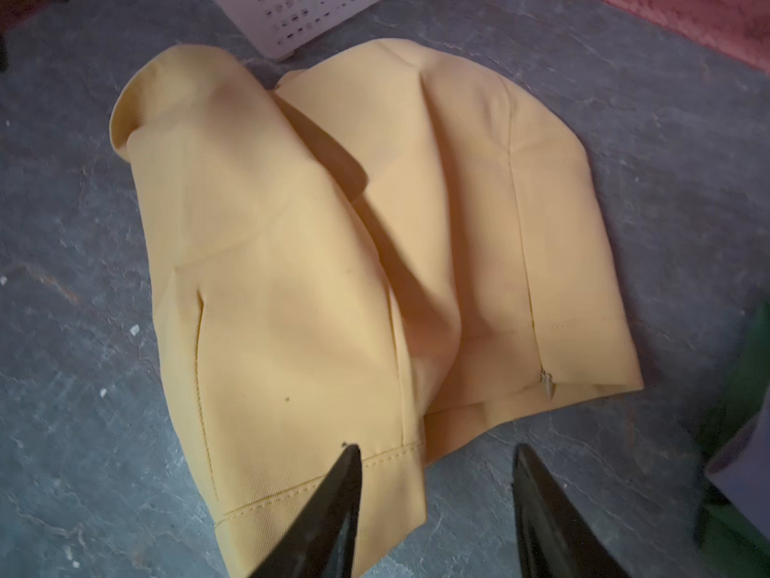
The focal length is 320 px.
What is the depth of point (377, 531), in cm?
13.8
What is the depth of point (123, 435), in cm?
22.3
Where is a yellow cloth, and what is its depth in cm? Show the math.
Location: (413, 269)
Endpoints: (157, 337), (603, 228)
Apparent size = √((603 - 157)² + (337 - 228)²) = 459 px
Real size ≈ 28.2 cm
Distance = focal length × real size / apparent size = 320 × 28.2 / 459 = 19.7 cm
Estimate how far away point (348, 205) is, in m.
0.175
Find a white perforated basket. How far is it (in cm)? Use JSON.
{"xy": [278, 25], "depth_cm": 30.0}
